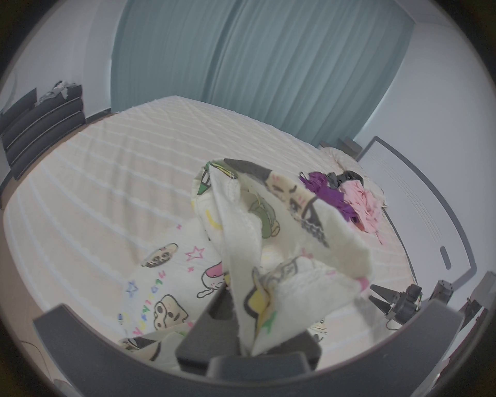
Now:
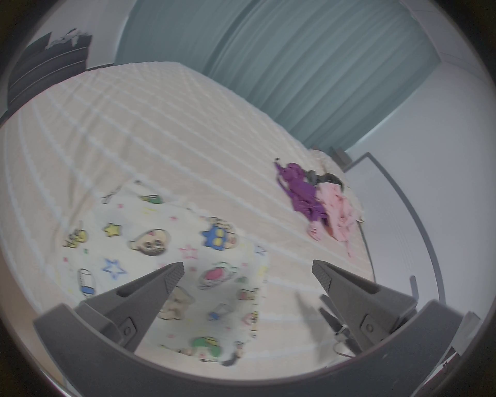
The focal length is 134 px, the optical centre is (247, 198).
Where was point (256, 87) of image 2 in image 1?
[254, 101]
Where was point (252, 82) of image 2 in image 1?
[250, 98]
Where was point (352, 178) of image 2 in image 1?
[366, 165]
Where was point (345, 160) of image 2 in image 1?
[356, 149]
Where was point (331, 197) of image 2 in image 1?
[355, 194]
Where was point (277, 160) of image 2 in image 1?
[301, 174]
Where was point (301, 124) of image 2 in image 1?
[305, 126]
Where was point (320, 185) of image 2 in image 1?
[343, 186]
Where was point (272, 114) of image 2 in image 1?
[276, 123]
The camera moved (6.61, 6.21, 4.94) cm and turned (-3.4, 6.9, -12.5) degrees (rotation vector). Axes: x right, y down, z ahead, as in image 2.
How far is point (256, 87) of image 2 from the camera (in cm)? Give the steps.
In image 1: (254, 101)
Lens distortion: too large to triangulate
Depth by eye ≈ 106.1 cm
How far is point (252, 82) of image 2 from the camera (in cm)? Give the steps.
In image 1: (250, 98)
Lens distortion: too large to triangulate
Depth by eye ≈ 103.3 cm
